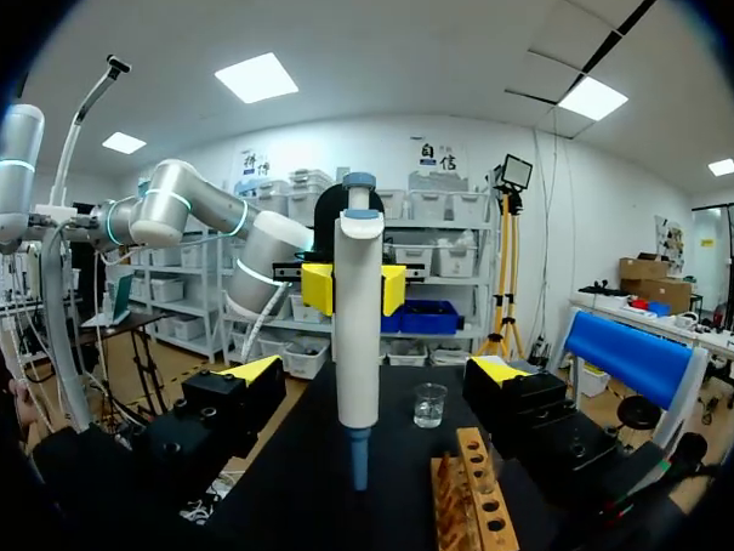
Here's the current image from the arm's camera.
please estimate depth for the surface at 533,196 ~2.17 m.
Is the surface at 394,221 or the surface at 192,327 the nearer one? The surface at 394,221.
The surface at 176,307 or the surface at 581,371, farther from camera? The surface at 176,307.
